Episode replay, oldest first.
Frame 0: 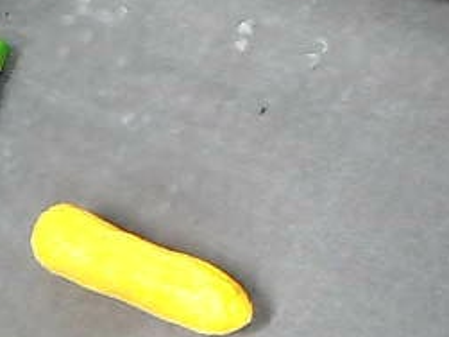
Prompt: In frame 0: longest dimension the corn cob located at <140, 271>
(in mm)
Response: It measures roughly 130 millimeters.

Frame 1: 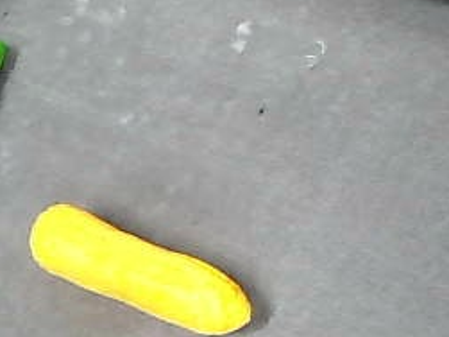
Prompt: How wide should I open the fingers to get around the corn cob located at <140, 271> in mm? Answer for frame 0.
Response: About 35 millimeters across.

